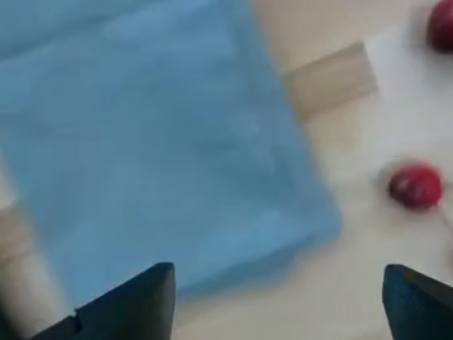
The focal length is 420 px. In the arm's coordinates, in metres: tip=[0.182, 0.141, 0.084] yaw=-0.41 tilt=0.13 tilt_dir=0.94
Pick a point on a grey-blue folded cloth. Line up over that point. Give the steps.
Grey-blue folded cloth: pixel (134, 126)
Where the gripper would land: (261, 214)
Gap right in the picture: about -0.053 m
Gap up in the picture: about 0.038 m
Picture right, in the arm's axes = (cos(yaw), sin(yaw)) = (cos(-0.41), sin(-0.41)) = (0.917, -0.399)
Picture up, in the arm's axes = (-sin(yaw), cos(yaw)) = (0.399, 0.917)
Move = gap right * picture right + gap up * picture up = -0.053 * (0.917, -0.399) + 0.038 * (0.399, 0.917) = (-0.033, 0.056) m
New position = tip + move = (0.182, 0.141) + (-0.033, 0.056) = (0.149, 0.197) m
Distance to move = sqrt((-0.033)^2 + 0.056^2) = 0.065 m
Lined up before moving (within 0.02 m)? 0.065 >= 0.02, so no
